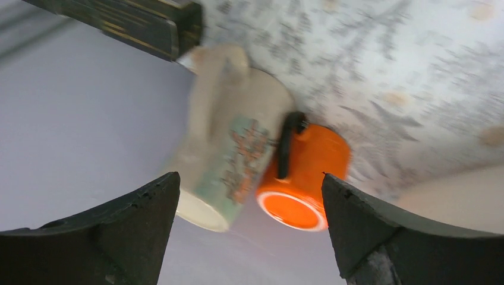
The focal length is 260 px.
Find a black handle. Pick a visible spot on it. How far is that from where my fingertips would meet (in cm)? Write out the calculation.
Where the fingertips would meet: at (249, 177), depth: about 14.9 cm
Black handle: at (284, 151), depth: about 23.5 cm
Forward = object depth - fingertip depth = 23.5 - 14.9 = 8.6 cm
Right of the fingertips: about 3.1 cm
Down from the fingertips: about -1.3 cm
Total distance = sqrt(forward^2 + right^2 + down^2) = sqrt(8.6^2 + 3.1^2 + (-1.3)^2) = 9.2 cm
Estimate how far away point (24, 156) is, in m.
0.241
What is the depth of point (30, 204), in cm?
22.9
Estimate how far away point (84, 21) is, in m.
0.233
